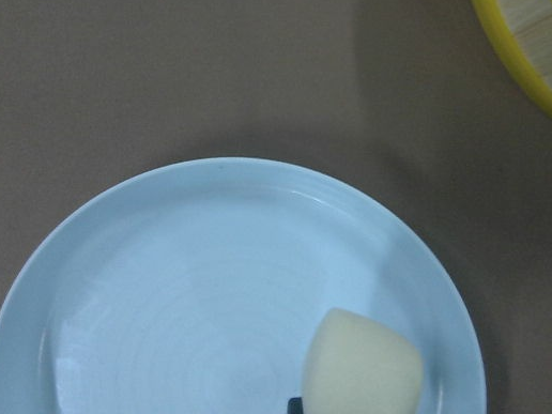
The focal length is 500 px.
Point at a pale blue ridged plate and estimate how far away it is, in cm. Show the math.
Pixel: (184, 306)
Edges: (12, 285), (454, 285)
Size in the image = 454 − 12 = 442 px
Actual size ≈ 15.9 cm
Distance from the camera = focal length × actual size ÷ size in the image = 500 × 15.9 ÷ 442 = 18.0 cm
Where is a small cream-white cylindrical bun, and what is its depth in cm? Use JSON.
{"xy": [364, 365], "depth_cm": 14.5}
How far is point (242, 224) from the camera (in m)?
0.197
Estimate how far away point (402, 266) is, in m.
0.188
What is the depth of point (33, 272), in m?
0.182
